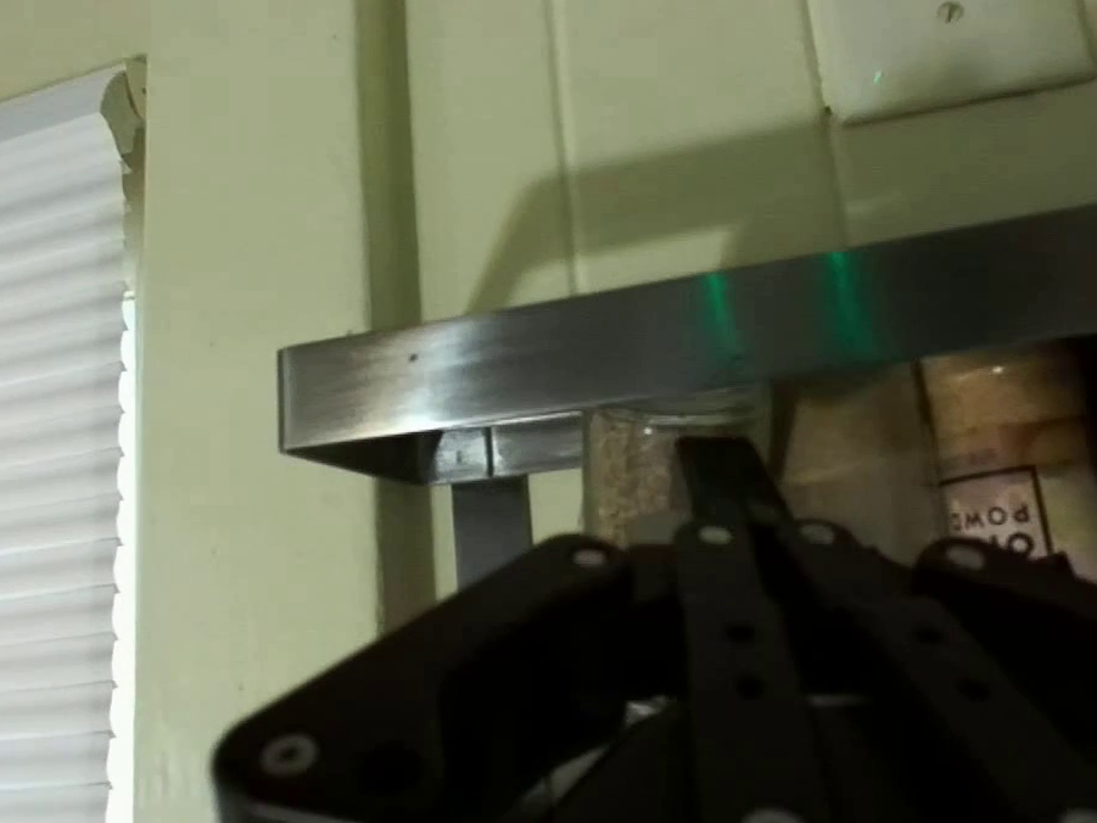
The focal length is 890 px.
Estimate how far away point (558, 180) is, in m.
0.295
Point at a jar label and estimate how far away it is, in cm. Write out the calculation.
Location: (992, 499)
Endpoints: (948, 526), (1044, 508)
Apparent size = √((1044 − 948)² + (526 − 508)²) = 98 px
Real size ≈ 2.1 cm
Depth = focal length × real size ÷ apparent size = 890 × 2.1 ÷ 98 = 19.1 cm
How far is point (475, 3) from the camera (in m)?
0.319
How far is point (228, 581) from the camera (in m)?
0.279
